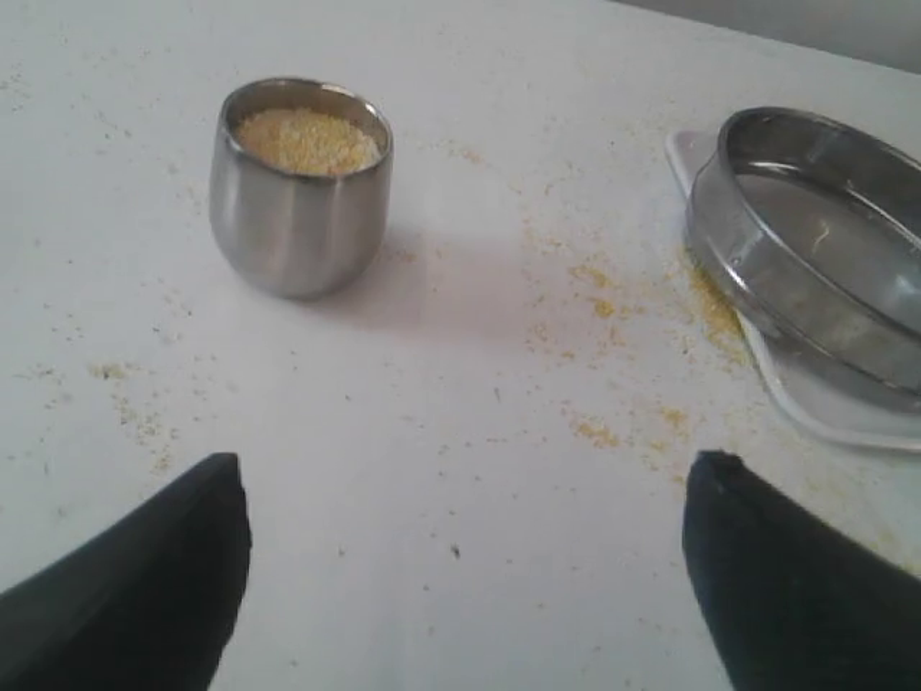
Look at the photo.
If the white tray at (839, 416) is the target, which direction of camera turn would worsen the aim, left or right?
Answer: Left.
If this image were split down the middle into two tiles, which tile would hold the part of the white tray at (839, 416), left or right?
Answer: Right.
